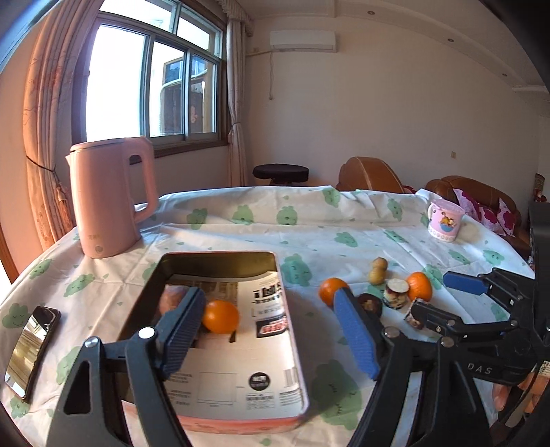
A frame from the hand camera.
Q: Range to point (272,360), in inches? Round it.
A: It's about 7 inches away.
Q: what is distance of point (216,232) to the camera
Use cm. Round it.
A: Somewhere near 39 centimeters.
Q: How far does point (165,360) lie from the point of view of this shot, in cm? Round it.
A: It's 6 centimeters away.
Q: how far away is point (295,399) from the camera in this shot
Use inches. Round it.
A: 5 inches from the camera.
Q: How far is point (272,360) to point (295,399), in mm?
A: The distance is about 46 millimeters.
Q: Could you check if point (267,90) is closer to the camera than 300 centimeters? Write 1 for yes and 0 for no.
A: 1
